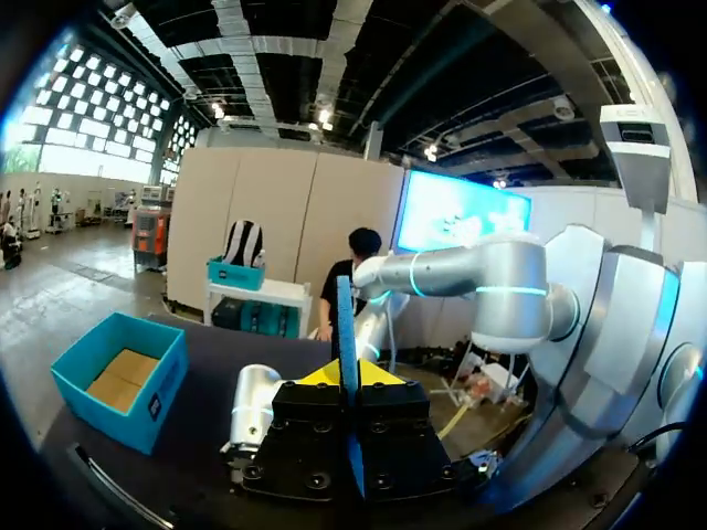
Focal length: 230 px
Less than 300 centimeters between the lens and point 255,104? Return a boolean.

False

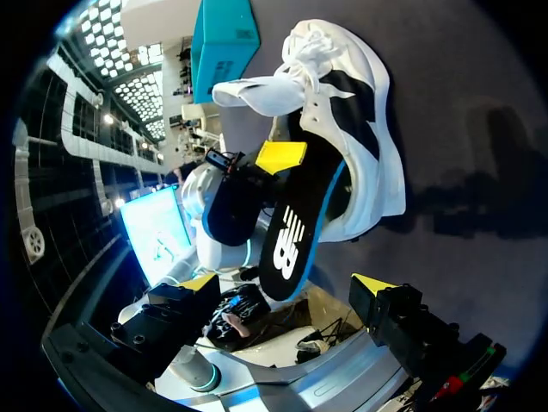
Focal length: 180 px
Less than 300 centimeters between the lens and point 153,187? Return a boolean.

False

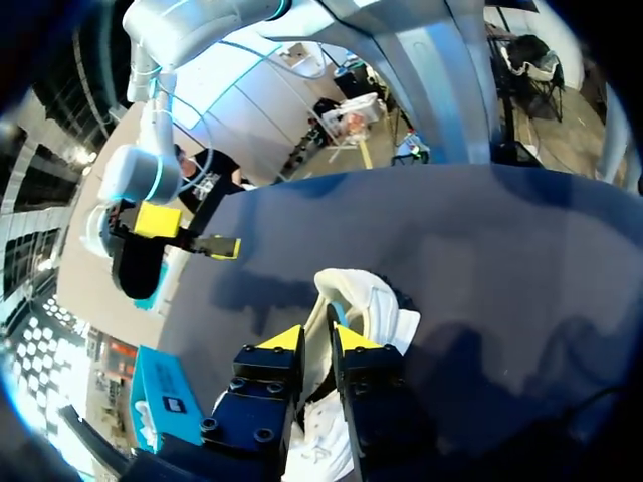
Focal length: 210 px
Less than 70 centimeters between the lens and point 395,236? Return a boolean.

True

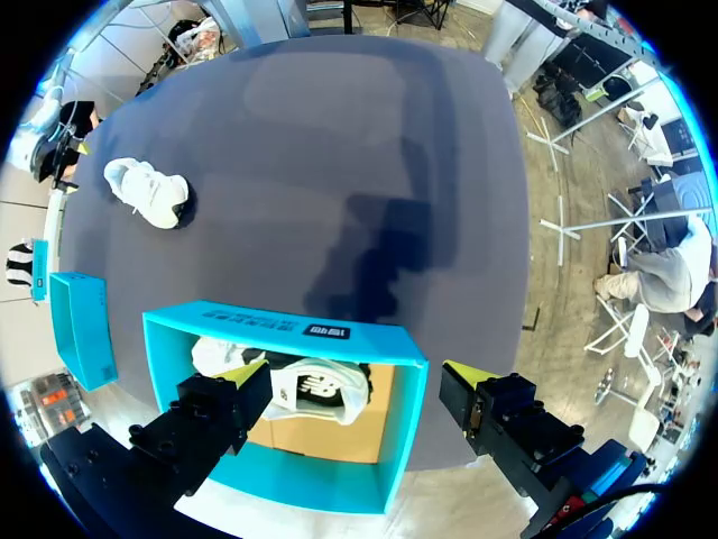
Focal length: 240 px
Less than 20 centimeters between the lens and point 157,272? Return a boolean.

False

